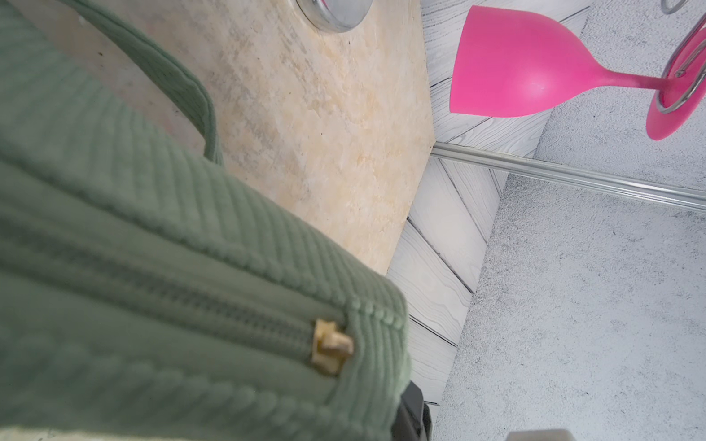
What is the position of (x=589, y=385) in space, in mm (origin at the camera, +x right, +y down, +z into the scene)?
(476, 309, 610)

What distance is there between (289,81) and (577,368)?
2.437ft

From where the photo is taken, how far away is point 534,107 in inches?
9.89

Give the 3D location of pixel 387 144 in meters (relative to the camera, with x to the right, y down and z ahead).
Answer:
(0.062, -0.126, 0.536)

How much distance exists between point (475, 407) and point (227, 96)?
71.6cm

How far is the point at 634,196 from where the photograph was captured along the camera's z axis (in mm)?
686

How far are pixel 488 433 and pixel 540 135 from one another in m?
0.60

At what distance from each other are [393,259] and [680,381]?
1.918 feet

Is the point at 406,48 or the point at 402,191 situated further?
the point at 402,191

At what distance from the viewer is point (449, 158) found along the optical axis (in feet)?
2.59

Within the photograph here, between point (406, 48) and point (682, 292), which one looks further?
point (682, 292)

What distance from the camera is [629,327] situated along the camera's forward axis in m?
0.62

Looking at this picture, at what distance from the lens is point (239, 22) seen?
223mm

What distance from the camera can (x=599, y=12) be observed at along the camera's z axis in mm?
447

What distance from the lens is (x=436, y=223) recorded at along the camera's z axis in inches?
30.00

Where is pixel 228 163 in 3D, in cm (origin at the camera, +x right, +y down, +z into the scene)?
(-10.3, -4.4, 25.0)

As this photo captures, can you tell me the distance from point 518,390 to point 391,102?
604 millimetres

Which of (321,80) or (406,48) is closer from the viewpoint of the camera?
(321,80)

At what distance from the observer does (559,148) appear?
0.69 meters

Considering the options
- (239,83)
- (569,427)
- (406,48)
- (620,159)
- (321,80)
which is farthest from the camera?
(620,159)

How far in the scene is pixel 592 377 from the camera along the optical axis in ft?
2.01

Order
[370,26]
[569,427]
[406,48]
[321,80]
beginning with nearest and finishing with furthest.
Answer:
1. [321,80]
2. [370,26]
3. [406,48]
4. [569,427]

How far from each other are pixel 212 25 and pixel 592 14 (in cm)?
54.7
